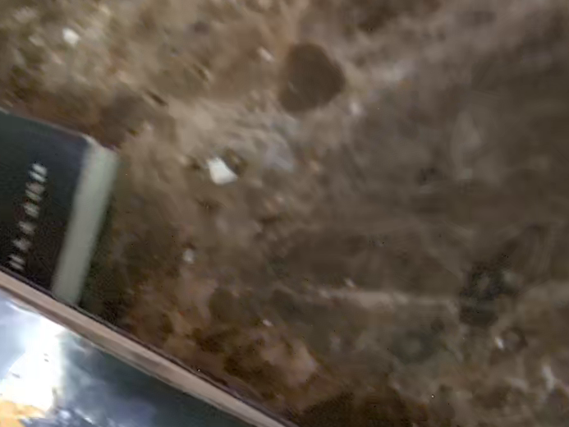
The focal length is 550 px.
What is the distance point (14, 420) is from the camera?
11.5cm

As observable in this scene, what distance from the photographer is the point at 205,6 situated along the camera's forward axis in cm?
17.0

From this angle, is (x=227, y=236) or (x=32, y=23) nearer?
(x=227, y=236)

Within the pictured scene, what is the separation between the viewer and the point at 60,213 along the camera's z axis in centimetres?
15.8

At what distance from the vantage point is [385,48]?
157 millimetres

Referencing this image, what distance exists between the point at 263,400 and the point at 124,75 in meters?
0.101

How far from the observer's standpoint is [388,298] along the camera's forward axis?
152mm

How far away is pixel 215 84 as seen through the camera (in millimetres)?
168

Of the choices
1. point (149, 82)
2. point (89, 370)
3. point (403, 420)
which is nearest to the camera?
point (89, 370)

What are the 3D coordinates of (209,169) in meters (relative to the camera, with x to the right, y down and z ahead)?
(-0.022, -0.011, 0.167)

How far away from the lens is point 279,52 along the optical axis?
0.538 feet

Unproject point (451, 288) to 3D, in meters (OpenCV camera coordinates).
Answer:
(0.037, 0.018, 0.149)

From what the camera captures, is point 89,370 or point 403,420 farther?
point 403,420

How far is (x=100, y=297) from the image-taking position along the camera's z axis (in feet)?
0.570

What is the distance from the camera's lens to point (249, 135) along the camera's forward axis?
0.540 feet

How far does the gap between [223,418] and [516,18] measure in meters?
0.102

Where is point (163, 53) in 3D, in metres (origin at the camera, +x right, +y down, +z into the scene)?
(-0.036, -0.044, 0.173)

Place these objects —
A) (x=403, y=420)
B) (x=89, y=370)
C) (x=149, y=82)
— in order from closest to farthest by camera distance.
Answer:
(x=89, y=370) → (x=403, y=420) → (x=149, y=82)

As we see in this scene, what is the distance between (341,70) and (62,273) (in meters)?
0.091

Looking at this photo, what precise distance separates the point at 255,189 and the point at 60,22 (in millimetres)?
86

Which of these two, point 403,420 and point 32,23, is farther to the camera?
point 32,23

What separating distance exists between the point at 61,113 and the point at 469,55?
0.373ft
